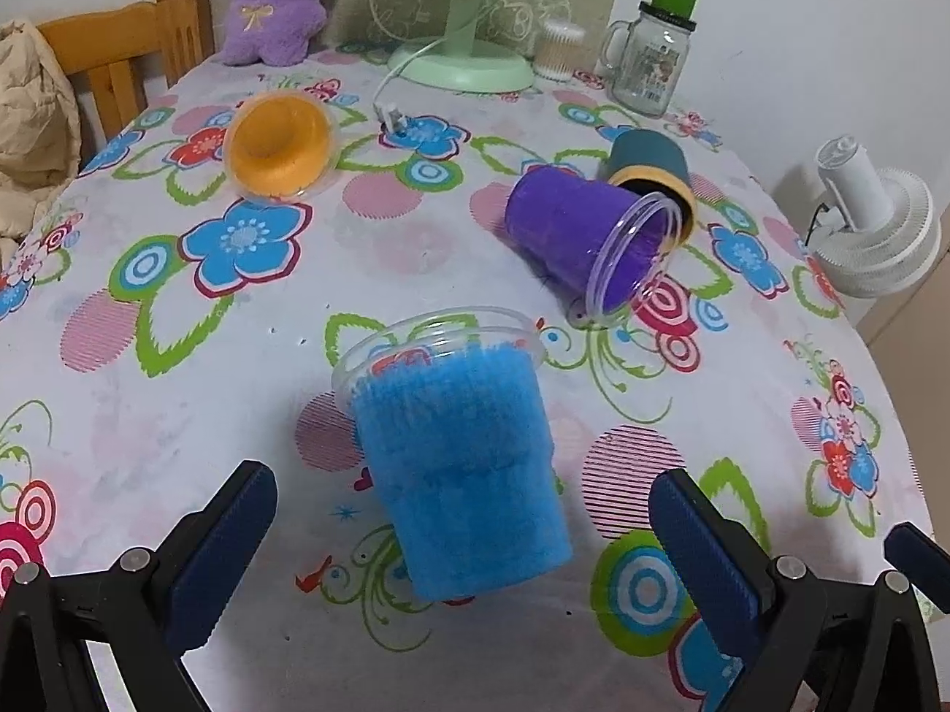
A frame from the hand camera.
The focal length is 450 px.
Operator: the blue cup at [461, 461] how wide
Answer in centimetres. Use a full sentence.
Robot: The estimated width of the blue cup at [461, 461] is 6 centimetres.
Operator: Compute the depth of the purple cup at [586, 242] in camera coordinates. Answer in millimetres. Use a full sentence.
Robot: The estimated depth of the purple cup at [586, 242] from the camera is 200 millimetres.
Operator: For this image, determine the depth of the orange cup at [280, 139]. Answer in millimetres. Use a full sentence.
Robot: Measured from the camera, the orange cup at [280, 139] is 283 millimetres away.
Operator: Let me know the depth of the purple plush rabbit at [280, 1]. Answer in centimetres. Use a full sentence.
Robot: The purple plush rabbit at [280, 1] appears at a camera distance of 38 centimetres.
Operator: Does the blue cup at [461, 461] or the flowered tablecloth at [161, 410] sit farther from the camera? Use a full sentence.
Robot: Measured from the camera, the farther of the blue cup at [461, 461] and the flowered tablecloth at [161, 410] is the flowered tablecloth.
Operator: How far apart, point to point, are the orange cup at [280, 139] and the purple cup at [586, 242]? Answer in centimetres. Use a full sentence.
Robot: The purple cup at [586, 242] lies at a distance from the orange cup at [280, 139] of about 23 centimetres.
